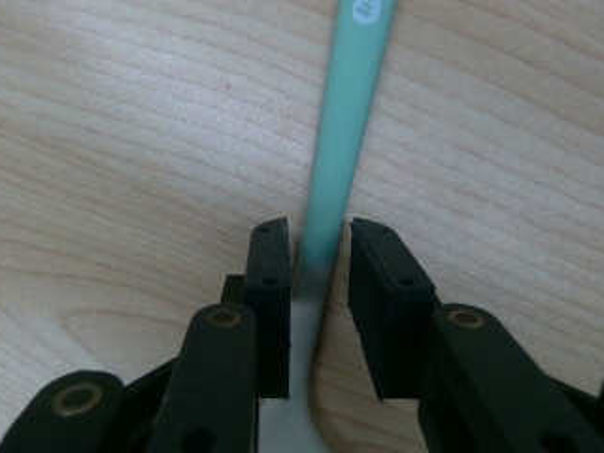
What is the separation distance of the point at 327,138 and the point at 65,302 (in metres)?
0.09

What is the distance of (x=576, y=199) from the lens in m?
0.12

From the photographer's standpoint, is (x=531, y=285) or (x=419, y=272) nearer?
(x=419, y=272)

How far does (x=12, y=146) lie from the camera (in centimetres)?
11.2

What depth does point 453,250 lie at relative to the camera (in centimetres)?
11.6

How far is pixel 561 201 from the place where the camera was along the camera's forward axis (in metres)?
0.12

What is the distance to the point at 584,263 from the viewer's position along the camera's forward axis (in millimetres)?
116

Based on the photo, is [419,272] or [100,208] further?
[100,208]

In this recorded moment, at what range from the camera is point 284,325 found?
2.88 inches

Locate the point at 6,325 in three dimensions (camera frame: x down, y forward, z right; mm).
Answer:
(28, 113, -84)

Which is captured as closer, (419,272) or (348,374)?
(419,272)

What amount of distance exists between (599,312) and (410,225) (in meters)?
0.06

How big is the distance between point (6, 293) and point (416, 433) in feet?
0.41

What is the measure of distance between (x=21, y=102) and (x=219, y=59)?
58 millimetres

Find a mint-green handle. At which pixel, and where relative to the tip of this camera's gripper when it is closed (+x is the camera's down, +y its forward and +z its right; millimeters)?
[346,104], offset (-38, -5, 8)

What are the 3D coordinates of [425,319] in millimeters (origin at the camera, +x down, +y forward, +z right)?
(17, 73, 22)

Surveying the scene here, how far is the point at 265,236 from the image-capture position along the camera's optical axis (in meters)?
0.09

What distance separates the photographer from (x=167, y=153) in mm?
113
